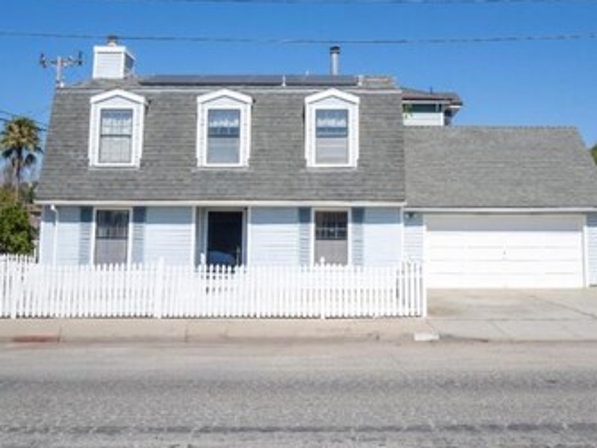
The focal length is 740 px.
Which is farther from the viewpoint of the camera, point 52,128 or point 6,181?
point 6,181

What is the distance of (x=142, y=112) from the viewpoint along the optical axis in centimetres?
2057

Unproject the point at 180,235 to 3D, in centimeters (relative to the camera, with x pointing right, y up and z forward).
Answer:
(-310, -28, 1997)

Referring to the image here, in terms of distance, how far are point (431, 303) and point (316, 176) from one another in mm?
4434

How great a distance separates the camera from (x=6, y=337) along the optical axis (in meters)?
13.9

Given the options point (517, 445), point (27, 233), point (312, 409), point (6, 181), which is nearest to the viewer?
point (517, 445)

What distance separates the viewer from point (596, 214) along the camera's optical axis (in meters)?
23.0

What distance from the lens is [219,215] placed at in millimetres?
20532

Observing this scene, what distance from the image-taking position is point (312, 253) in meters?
19.6

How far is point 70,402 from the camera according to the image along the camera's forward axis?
8.22 meters

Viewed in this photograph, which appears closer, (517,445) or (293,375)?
(517,445)

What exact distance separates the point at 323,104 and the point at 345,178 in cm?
218

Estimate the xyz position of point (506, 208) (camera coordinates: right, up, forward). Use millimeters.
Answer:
(6453, 473, 22775)

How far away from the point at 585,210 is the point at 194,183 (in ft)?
39.5

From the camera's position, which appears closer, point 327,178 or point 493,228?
point 327,178

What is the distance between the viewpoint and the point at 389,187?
19234 millimetres

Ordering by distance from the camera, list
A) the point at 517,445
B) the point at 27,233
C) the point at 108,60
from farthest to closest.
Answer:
1. the point at 27,233
2. the point at 108,60
3. the point at 517,445

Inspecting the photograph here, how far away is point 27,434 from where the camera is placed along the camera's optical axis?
686cm

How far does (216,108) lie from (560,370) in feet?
42.4

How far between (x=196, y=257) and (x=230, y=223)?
1297mm

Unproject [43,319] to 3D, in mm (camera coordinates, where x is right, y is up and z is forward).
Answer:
(-5192, -1934, 15818)

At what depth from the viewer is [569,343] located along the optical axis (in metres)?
12.7

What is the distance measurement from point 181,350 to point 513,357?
5.26 metres
